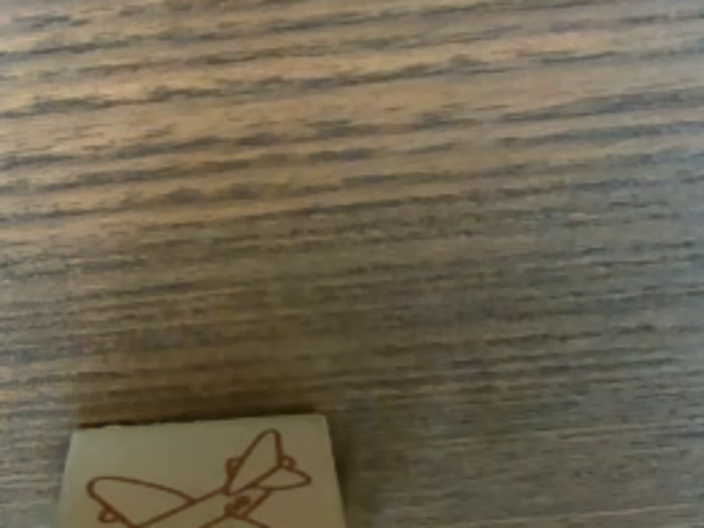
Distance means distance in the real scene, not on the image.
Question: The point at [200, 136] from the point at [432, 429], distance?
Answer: approx. 4.7 cm

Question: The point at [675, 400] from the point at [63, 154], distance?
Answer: approx. 7.8 cm

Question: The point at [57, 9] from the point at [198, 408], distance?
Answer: approx. 4.8 cm

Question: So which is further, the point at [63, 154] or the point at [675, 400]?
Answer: the point at [675, 400]

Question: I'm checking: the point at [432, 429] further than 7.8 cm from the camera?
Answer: yes

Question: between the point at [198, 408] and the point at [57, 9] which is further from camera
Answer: the point at [198, 408]

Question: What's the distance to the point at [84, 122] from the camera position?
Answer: approx. 8.5 cm

